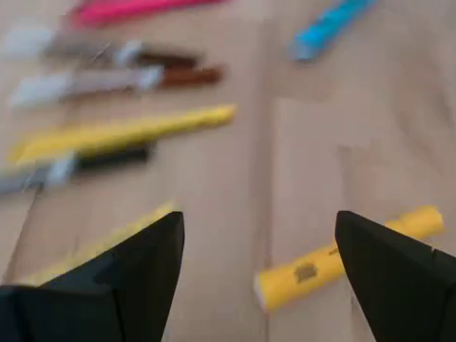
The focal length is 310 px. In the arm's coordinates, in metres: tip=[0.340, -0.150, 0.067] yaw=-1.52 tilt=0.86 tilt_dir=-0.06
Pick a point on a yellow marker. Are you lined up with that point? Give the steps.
Yellow marker: at (90, 139)
Going straight down, the gripper lands at: (238, 269)
Error right in the image ≈ -0.090 m
Error up in the image ≈ 0.072 m
Image right, in the arm's axes = (cos(yaw), sin(yaw)) = (cos(-1.52), sin(-1.52)) = (0.051, -0.999)
Image up, in the arm's axes = (-sin(yaw), cos(yaw)) = (0.999, 0.051)
Move = error right * image right + error up * image up = -0.090 * (0.051, -0.999) + 0.072 * (0.999, 0.051) = (0.067, 0.094) m
Goal = tip + move = (0.340, -0.150) + (0.067, 0.094) = (0.407, -0.056) m
Distance to move = sqrt(0.067^2 + 0.094^2) = 0.115 m
Lined up (within 0.02 m)? 0.115 >= 0.02, so no
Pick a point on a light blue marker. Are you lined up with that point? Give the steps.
Light blue marker: at (312, 42)
Going straight down, the gripper lands at: (238, 269)
Error right in the image ≈ 0.059 m
Error up in the image ≈ 0.176 m
Image right, in the arm's axes = (cos(yaw), sin(yaw)) = (cos(-1.52), sin(-1.52)) = (0.051, -0.999)
Image up, in the arm's axes = (-sin(yaw), cos(yaw)) = (0.999, 0.051)
Move = error right * image right + error up * image up = 0.059 * (0.051, -0.999) + 0.176 * (0.999, 0.051) = (0.179, -0.050) m
Goal = tip + move = (0.340, -0.150) + (0.179, -0.050) = (0.519, -0.200) m
Distance to move = sqrt(0.179^2 + (-0.050)^2) = 0.186 m
Lined up (within 0.02 m)? 0.186 >= 0.02, so no
